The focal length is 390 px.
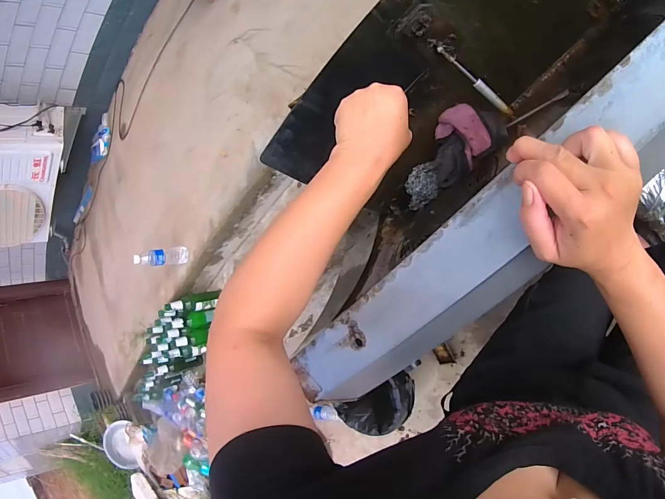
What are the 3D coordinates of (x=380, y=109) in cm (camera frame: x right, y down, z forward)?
(4.3, -13.3, 34.8)

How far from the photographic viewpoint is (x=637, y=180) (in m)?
0.196

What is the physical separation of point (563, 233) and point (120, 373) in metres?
2.845

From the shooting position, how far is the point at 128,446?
98.51 inches

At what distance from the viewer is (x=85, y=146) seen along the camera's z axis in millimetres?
2227

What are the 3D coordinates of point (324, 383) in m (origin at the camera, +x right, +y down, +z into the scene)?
(-0.011, 0.148, 0.409)

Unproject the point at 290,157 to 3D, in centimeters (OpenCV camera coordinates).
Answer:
(-6.5, -14.0, 57.5)

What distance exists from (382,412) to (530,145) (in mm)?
962

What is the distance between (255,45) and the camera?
1101 mm

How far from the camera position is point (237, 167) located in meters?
1.165

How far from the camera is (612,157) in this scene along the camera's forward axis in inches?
7.45

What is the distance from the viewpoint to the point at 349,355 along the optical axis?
379 mm

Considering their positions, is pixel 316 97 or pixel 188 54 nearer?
pixel 316 97

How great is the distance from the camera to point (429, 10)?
0.435 metres

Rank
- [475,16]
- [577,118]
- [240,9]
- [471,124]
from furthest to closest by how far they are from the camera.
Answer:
1. [240,9]
2. [471,124]
3. [475,16]
4. [577,118]

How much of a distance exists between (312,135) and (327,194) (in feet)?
0.835

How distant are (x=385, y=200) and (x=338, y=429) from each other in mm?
1138

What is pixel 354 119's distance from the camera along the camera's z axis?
1.150 ft

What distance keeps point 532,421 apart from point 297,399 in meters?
0.185

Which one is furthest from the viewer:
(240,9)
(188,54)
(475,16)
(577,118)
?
(188,54)

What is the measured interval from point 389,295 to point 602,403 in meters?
0.324

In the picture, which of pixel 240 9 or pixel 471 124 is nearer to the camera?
pixel 471 124
